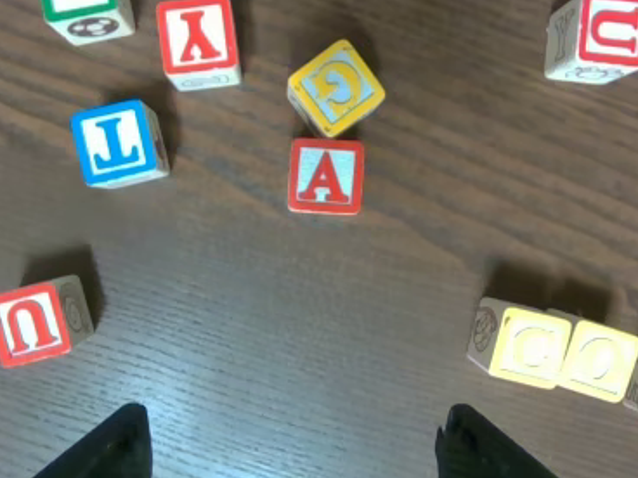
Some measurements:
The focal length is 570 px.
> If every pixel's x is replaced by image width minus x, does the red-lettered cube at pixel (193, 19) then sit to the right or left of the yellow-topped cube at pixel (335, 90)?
right
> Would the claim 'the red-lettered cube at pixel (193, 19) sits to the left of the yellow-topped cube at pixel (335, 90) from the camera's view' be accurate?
yes
